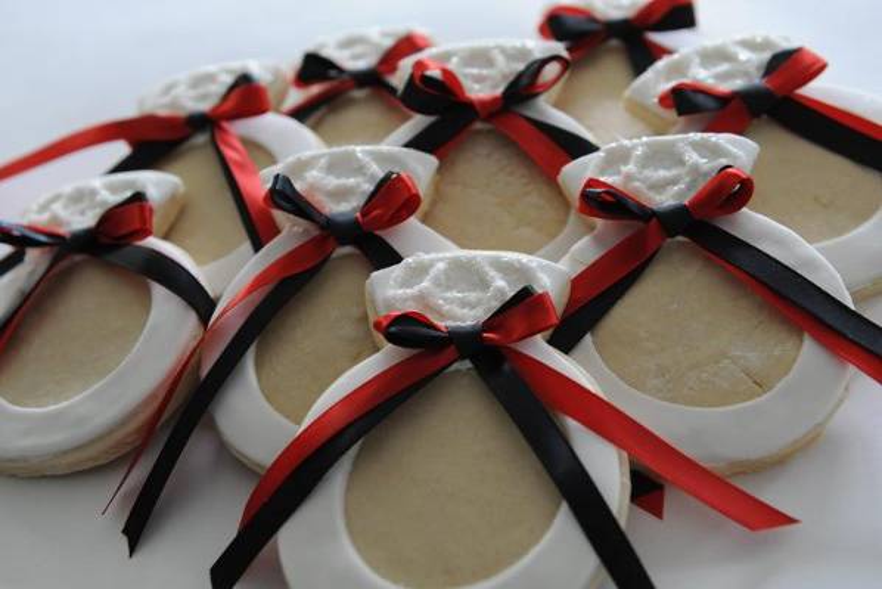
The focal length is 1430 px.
1. How far does the round cookie at (705, 319) lie from the point of view of this shot? [centimetres] A rough figure will do.
33 cm.
2. 60 cm — is the ribbon tail at (645, 446) closer than that to the camera? Answer yes or no.
Yes.
3. Please report the distance between the lens and the spot at (379, 408). [centimetres] A rough figure will do.
31 cm.
4. In three-dimensional space, how far apart are the ribbon tail at (645, 446) and the round cookie at (705, 319)? [centimetres] A rough figure will do.
4 cm.
5. What's the depth of the spot at (668, 380) in this frame? [centimetres] A rough figure will do.
32 cm.
